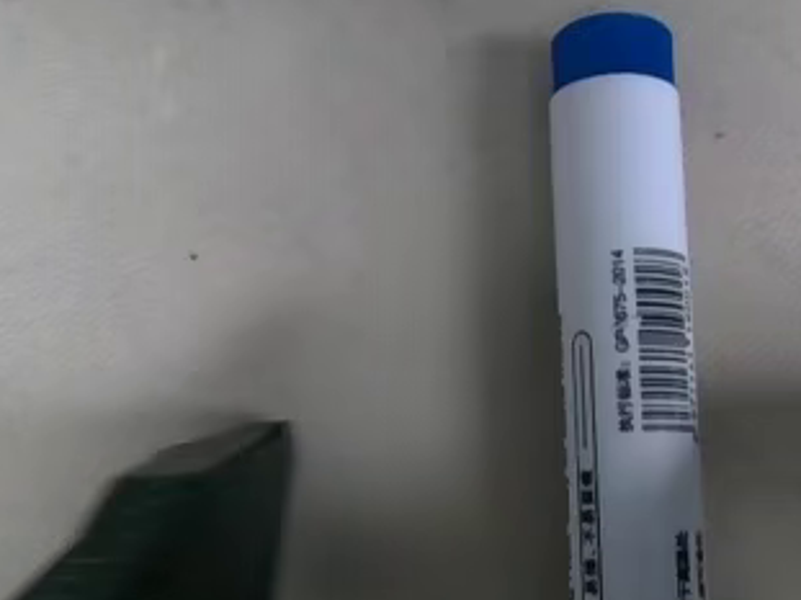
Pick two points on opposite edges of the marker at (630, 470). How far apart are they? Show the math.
Real span ≈ 1.3 cm
Opposite edges: (568, 473), (699, 468)
Span in pixels = √((699 − 568)² + (473 − 468)²) = 131 px
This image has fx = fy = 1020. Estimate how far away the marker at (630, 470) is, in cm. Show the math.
Distance from the camera = focal length × real span ÷ span in pixels = 1020 × 1.3 ÷ 131 = 10.1 cm
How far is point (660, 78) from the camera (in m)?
0.111
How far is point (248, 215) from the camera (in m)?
0.117
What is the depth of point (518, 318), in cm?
11.3
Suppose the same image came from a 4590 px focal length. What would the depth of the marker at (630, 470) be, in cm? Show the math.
Distance from the camera = focal length × real span ÷ span in pixels = 4590 × 1.3 ÷ 131 = 45.5 cm
